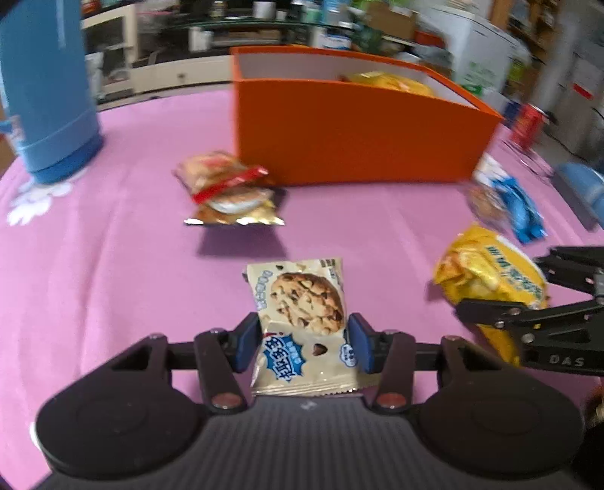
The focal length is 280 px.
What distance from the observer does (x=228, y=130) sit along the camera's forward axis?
0.32m

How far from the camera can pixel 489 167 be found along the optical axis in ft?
1.20

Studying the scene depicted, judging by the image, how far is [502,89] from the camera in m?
1.59

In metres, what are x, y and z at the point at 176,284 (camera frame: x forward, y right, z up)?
(0.176, -0.092, -0.023)

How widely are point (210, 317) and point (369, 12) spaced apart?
1.85 m

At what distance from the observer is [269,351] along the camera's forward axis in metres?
0.13

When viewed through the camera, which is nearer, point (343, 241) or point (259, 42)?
point (343, 241)

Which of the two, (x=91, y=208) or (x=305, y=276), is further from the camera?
(x=91, y=208)

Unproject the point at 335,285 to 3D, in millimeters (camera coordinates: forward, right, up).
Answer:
(147, 13, -18)

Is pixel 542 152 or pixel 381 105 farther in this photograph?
pixel 542 152

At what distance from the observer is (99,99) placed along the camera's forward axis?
1.07m

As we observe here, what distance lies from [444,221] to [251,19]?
1518 mm

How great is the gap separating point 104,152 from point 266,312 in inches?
12.47

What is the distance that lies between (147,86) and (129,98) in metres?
0.12

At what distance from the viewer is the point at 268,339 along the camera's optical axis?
13.0 centimetres

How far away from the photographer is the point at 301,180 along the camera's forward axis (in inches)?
9.89

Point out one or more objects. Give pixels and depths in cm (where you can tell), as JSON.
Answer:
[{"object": "red can", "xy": [529, 121], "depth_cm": 41.3}, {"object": "blue thermos", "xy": [45, 91]}, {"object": "beige chocolate-chip cookie packet", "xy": [302, 302], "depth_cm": 14.1}]

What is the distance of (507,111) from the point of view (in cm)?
163.9
